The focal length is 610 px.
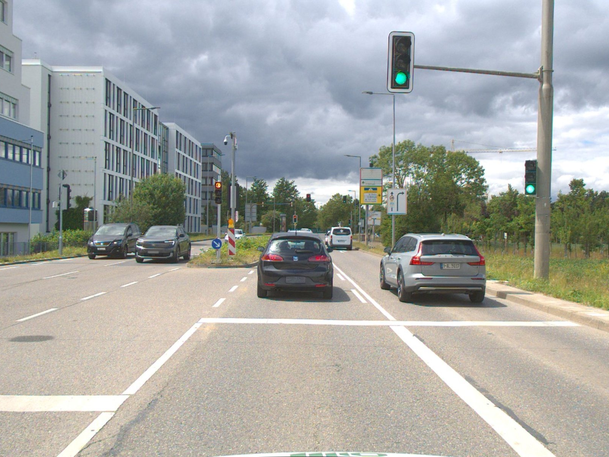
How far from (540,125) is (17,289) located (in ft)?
45.9

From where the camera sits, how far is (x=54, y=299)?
13.5 metres

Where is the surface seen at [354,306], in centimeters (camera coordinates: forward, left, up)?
(1273, -105, -155)

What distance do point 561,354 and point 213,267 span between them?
17.2 meters

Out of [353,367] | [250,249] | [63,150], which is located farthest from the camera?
[63,150]

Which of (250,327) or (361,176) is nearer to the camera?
(250,327)

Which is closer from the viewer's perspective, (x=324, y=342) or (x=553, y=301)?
(x=324, y=342)

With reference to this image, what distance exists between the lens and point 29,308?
38.7ft

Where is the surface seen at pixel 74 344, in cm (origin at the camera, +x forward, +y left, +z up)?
(825, 308, -147)

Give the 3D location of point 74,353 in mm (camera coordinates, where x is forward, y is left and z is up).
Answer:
(7536, 2808, -1455)

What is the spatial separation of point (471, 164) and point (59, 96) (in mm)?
49556

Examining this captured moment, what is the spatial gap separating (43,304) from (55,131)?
210ft

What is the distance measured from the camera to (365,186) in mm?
61066

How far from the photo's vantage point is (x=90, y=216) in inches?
2536

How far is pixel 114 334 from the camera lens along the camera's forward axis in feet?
29.4

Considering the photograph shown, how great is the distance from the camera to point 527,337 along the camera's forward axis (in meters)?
9.10

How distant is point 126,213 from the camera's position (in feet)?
146

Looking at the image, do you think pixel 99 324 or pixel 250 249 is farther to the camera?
pixel 250 249

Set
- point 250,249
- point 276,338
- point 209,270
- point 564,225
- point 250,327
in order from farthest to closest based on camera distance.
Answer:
point 564,225
point 250,249
point 209,270
point 250,327
point 276,338

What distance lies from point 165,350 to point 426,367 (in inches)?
129

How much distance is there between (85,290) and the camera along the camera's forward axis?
15.5m

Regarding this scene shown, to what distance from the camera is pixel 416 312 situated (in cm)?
1197

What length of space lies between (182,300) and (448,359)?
23.5ft
